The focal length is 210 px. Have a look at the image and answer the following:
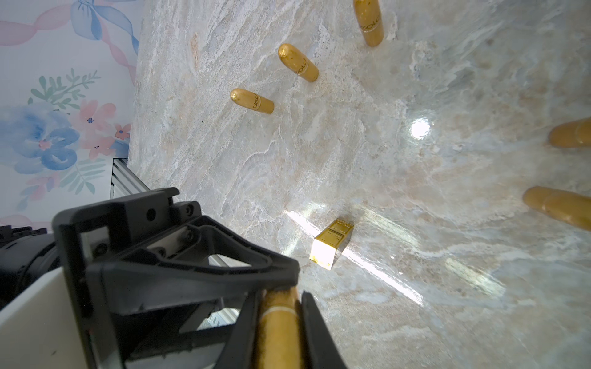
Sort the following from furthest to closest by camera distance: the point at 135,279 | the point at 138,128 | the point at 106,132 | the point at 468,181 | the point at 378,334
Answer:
the point at 106,132, the point at 138,128, the point at 378,334, the point at 468,181, the point at 135,279

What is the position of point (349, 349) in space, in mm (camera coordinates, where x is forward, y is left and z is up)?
(275, -90, -204)

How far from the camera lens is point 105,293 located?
8.7 cm

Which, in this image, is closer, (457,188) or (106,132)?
(457,188)

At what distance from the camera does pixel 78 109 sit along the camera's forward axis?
0.473 meters

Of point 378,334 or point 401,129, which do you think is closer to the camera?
point 401,129

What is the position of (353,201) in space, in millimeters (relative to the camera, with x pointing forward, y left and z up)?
(252, -86, -19)

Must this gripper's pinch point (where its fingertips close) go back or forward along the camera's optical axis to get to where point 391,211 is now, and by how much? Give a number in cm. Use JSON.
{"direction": "forward", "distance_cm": 13.6}

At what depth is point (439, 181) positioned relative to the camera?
0.206 m

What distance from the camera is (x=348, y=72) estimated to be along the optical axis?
0.239 m

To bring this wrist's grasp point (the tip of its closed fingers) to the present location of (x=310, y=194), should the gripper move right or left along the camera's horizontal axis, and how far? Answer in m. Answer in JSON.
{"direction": "right", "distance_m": 0.037}

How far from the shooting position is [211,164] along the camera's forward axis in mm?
378

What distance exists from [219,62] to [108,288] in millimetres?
343

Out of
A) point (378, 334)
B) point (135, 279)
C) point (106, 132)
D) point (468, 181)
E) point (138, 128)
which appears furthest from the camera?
point (106, 132)

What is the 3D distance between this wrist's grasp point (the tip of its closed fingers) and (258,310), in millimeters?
19

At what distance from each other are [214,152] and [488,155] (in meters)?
0.360

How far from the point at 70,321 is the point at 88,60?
1.902 feet

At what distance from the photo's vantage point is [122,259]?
0.091 metres

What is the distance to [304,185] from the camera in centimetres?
28.4

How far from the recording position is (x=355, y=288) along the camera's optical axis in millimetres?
262

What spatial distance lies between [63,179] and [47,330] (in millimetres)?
623

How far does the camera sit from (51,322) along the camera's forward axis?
8.4cm

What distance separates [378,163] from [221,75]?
27.8 cm

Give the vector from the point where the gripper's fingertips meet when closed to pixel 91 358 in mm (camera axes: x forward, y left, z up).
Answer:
(1, 90, -25)

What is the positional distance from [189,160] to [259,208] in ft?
0.601

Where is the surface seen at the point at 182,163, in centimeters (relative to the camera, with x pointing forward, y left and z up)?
(42.2, 20.4, 4.1)
